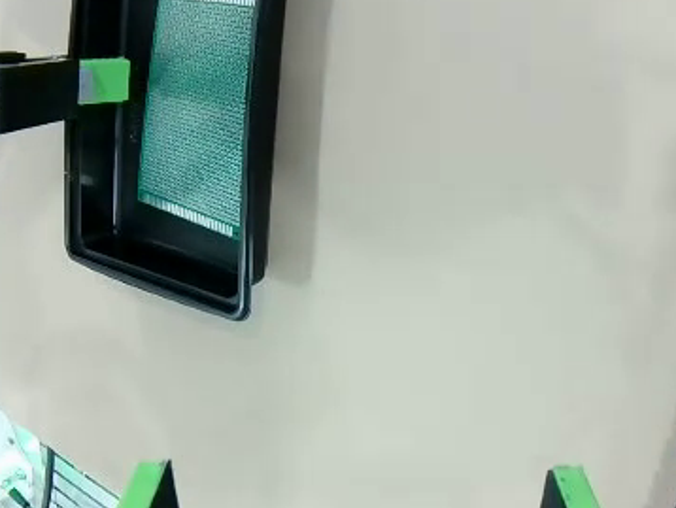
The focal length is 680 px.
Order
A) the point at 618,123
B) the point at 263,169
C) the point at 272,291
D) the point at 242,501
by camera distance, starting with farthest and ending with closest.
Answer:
the point at 242,501 > the point at 272,291 > the point at 263,169 > the point at 618,123

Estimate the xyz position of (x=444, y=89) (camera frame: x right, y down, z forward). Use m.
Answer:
(0.042, -0.066, 0.263)

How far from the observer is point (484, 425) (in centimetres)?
28.0

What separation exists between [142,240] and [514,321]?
218 millimetres

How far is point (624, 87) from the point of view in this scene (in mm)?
222

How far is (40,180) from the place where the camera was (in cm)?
43.5

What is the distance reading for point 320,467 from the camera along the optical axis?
1.112 feet

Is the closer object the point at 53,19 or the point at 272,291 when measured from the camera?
the point at 272,291

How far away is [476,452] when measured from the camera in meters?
0.284

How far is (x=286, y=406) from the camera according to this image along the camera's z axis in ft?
1.125

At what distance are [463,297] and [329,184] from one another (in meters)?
0.079

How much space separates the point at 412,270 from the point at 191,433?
0.190m

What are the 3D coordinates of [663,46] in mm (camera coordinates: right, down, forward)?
(114, -74, 211)

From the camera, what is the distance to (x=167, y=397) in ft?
1.310

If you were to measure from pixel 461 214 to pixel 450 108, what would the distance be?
0.043 meters

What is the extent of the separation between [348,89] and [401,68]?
27 millimetres

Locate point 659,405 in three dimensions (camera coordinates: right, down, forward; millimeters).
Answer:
(124, 57, 235)

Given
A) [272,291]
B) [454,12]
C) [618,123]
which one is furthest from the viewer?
[272,291]

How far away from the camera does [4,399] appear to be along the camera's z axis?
0.537m

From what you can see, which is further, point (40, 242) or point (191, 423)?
point (40, 242)

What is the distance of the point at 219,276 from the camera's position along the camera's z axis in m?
0.338

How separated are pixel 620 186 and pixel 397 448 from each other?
0.159m

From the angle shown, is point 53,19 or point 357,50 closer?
point 357,50
